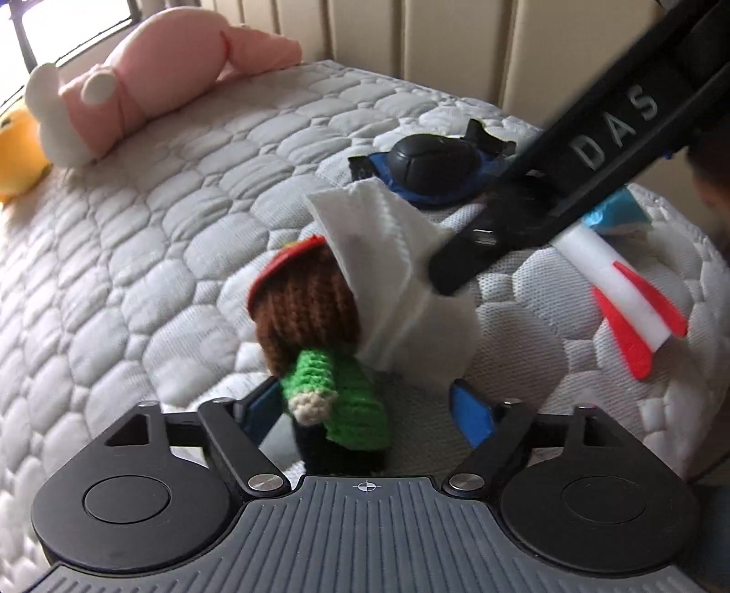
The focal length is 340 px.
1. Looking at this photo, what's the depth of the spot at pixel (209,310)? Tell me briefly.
22cm, roughly.
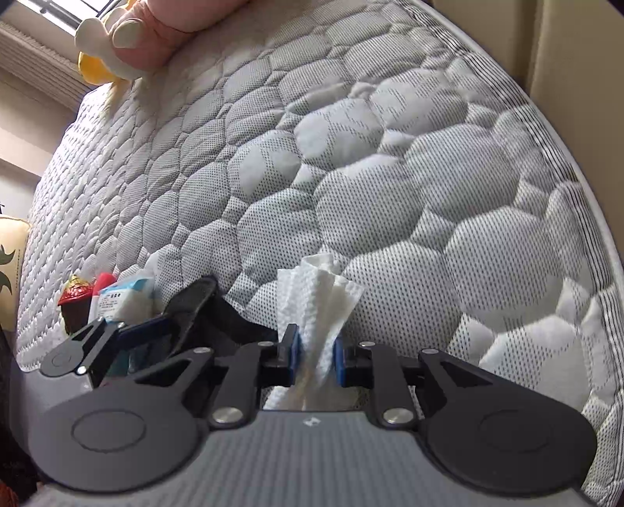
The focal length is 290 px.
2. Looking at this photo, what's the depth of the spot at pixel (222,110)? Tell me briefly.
29cm, roughly.
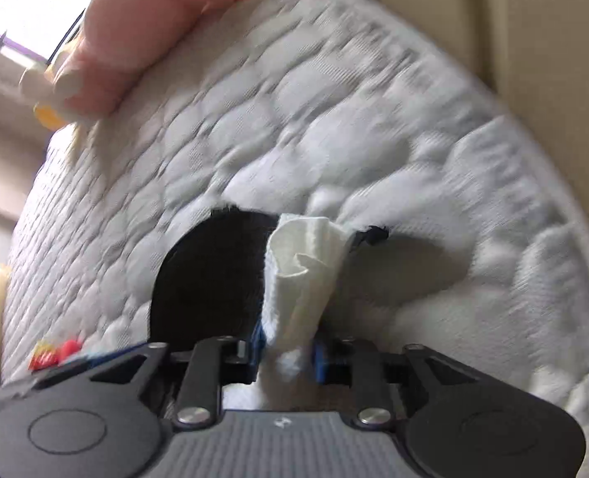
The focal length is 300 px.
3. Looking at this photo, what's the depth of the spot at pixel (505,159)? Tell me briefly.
13cm, roughly.
